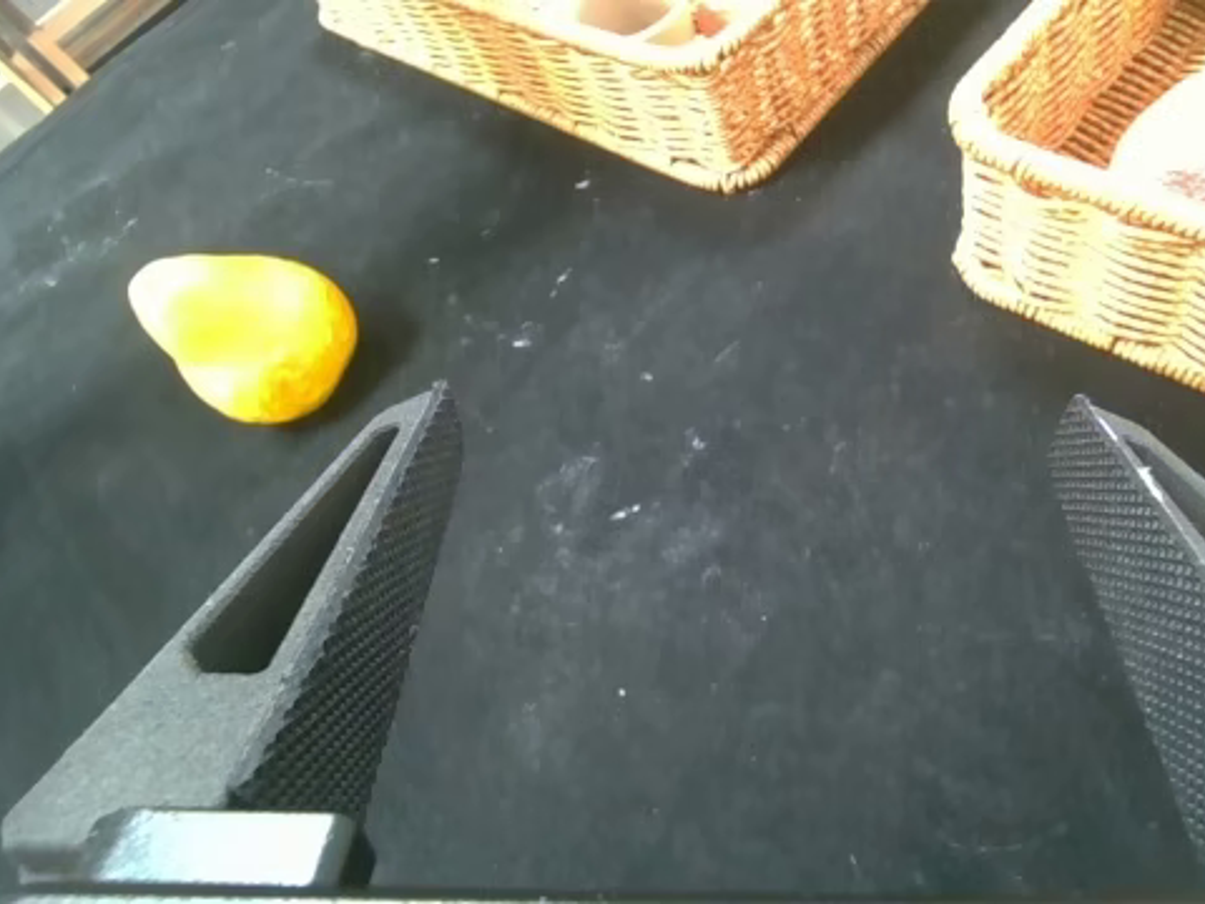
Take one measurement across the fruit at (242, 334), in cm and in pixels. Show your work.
Real size ≈ 6.8 cm
Edge pixels: (242, 257), (242, 420)
Size in the image = 420 − 257 = 163 px
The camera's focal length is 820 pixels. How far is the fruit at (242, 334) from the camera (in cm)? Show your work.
Depth = focal length × real size / size in the image = 820 × 6.8 / 163 = 34.2 cm
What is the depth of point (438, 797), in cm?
26.4
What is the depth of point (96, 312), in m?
0.461
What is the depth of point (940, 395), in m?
0.281
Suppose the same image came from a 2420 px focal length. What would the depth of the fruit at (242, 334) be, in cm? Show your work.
Depth = focal length × real size / size in the image = 2420 × 6.8 / 163 = 101.0 cm
